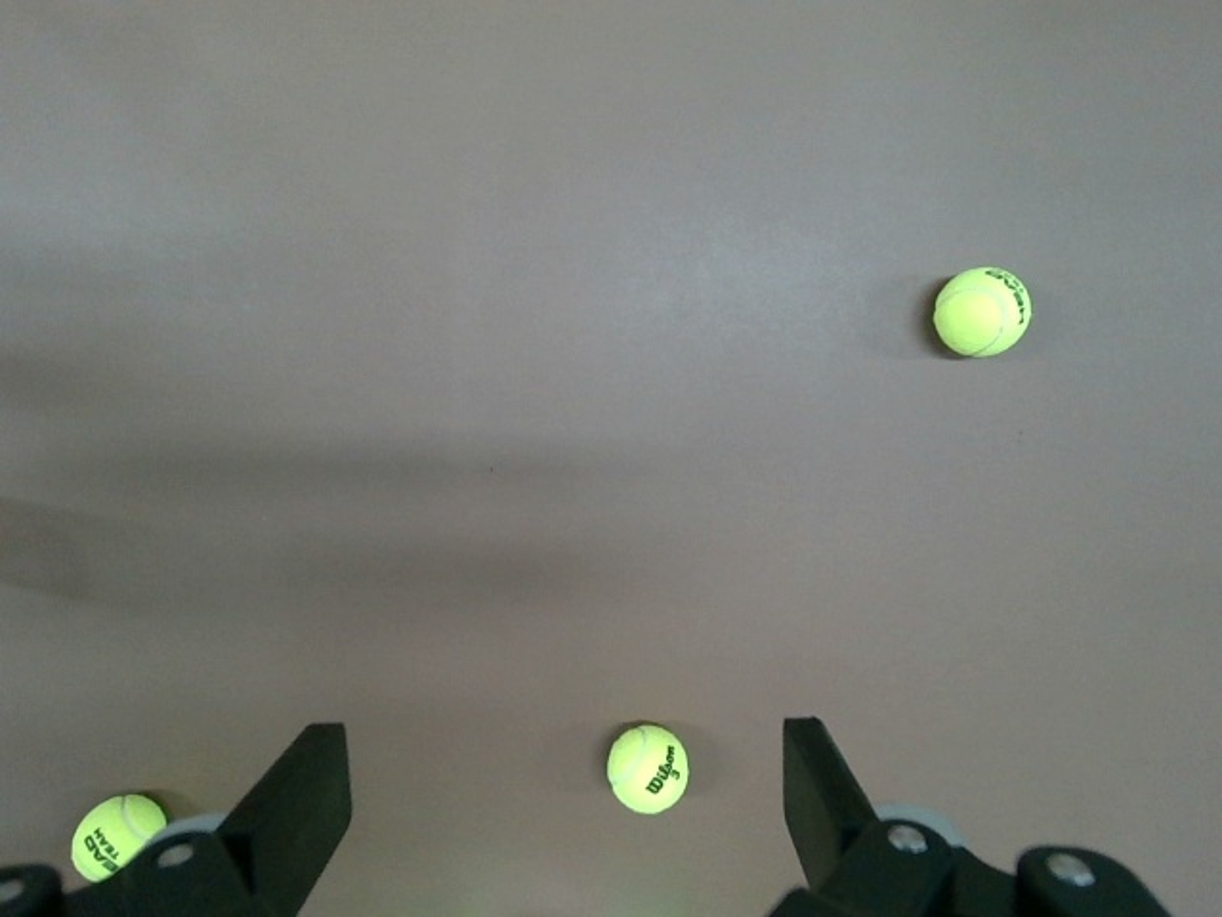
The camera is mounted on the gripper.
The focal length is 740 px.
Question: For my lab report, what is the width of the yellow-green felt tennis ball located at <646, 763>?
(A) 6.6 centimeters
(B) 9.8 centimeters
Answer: (A)

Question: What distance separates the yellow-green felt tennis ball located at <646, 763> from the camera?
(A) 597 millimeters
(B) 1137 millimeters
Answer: (A)

